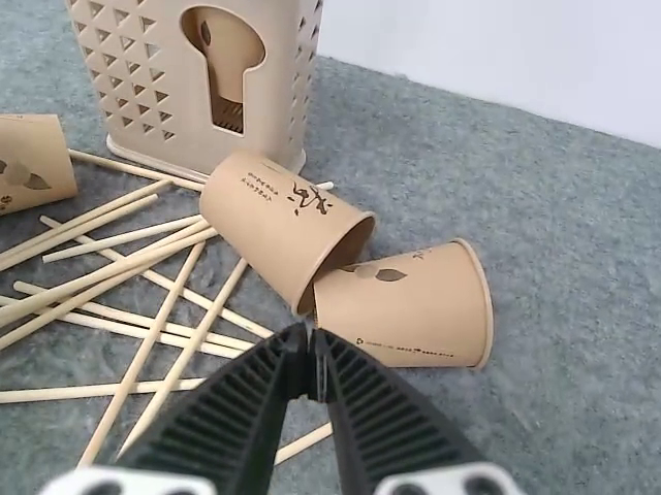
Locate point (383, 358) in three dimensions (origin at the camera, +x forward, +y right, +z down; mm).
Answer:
(249, 23, 59)

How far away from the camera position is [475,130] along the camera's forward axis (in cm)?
41.9

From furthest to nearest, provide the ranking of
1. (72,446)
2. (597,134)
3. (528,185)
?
(597,134)
(528,185)
(72,446)

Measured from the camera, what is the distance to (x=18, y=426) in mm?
222

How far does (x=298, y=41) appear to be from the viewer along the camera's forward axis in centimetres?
27.0

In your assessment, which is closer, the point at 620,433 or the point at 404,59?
the point at 620,433

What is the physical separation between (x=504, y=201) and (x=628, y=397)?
0.160 m

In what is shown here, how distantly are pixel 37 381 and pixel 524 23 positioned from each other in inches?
18.09

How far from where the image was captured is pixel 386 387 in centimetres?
10.2

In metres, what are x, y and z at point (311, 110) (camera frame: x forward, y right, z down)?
(0.394, -0.025, -0.116)

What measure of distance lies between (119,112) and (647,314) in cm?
38.4

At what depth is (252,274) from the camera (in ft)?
0.953

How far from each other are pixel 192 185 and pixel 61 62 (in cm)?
17.4

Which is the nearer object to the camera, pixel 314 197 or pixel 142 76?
pixel 314 197

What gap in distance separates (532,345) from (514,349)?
12mm

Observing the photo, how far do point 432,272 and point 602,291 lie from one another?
0.546 feet

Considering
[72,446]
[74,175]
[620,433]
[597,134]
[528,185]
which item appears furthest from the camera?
[597,134]

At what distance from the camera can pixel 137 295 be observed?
10.68 inches

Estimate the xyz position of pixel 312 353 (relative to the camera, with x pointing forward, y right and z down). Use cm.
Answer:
(12.2, -0.7, 2.8)

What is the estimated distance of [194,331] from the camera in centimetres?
26.2

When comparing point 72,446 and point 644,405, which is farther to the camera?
point 644,405

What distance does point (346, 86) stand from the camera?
0.425 m

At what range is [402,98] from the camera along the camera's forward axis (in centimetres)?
43.0
